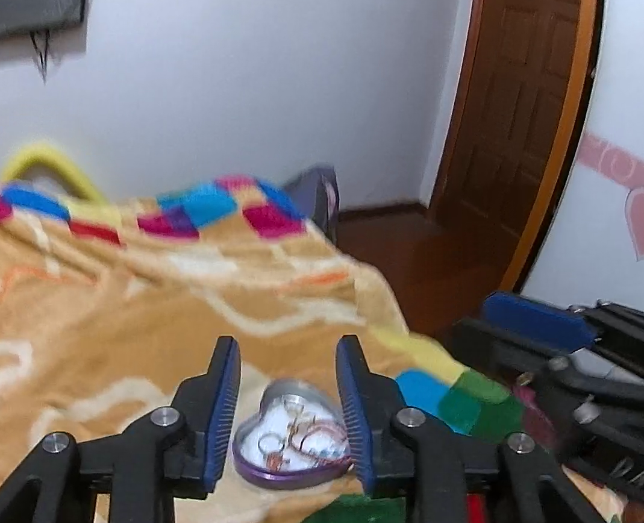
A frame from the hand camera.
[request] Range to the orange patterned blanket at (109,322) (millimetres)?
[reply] 338mm.
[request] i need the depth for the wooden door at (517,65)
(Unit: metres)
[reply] 1.52m.
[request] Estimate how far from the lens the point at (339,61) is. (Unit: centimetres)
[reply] 150cm.
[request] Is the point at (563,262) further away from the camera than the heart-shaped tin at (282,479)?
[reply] Yes.
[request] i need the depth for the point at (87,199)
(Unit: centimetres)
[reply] 117cm.
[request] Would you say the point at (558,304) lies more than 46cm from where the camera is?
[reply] Yes.
